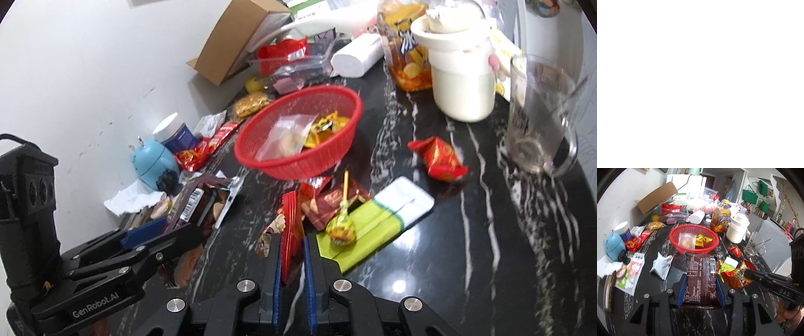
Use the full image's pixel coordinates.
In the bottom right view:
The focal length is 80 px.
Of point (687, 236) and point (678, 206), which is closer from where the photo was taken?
point (687, 236)

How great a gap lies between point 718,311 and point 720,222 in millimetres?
399

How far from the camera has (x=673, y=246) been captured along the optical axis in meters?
0.304

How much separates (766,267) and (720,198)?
3.261 metres

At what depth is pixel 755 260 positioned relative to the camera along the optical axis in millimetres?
334

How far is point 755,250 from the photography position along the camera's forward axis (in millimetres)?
325

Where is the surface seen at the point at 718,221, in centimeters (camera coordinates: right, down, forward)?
(9.7, -18.2, 39.3)

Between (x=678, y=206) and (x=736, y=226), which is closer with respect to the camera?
(x=736, y=226)

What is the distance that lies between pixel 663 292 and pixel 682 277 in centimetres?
3.8

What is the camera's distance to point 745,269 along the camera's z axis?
0.466 feet

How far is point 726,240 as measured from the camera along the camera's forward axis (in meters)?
0.404

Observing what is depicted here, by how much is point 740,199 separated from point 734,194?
253 millimetres

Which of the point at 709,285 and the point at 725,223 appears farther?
the point at 725,223

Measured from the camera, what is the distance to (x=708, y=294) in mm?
97

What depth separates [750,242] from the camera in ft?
1.076

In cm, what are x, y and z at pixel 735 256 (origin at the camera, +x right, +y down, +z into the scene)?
(15.4, 0.4, 32.6)

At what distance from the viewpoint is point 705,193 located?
0.523 m
